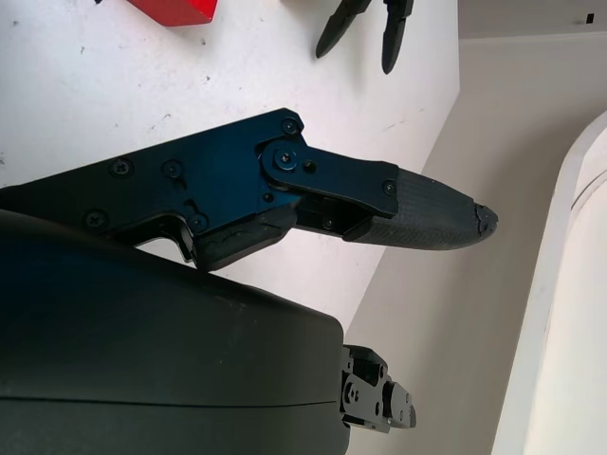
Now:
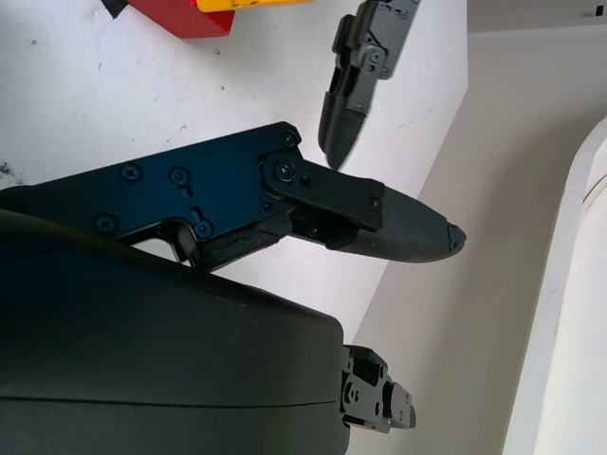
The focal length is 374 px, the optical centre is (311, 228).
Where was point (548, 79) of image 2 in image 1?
[540, 83]
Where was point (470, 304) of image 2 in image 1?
[462, 305]
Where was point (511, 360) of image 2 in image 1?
[503, 360]
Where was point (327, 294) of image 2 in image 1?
[317, 291]
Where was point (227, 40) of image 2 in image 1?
[210, 28]
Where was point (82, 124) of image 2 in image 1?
[65, 107]
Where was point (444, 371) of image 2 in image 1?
[436, 371]
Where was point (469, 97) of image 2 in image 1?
[462, 101]
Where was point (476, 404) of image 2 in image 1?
[468, 404]
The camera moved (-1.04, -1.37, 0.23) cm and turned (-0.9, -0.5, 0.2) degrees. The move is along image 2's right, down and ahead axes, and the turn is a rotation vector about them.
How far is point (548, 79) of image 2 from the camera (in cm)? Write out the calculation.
In image 1: (540, 83)
Lens distortion: small
Corrected for the turn = (540, 83) rotated by (0.9, 0.5, -0.2) degrees = (545, 75)
Shift in y = 75 − 79 = -4 px, too small to triangulate
Depth by eye ≈ 130.3 cm
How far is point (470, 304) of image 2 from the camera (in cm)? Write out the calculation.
In image 1: (462, 305)
Lens distortion: small
Corrected for the turn = (462, 305) rotated by (0.9, 0.5, -0.2) degrees = (466, 299)
Shift in y = 299 − 304 = -5 px, too small to triangulate
Depth by eye ≈ 93.1 cm
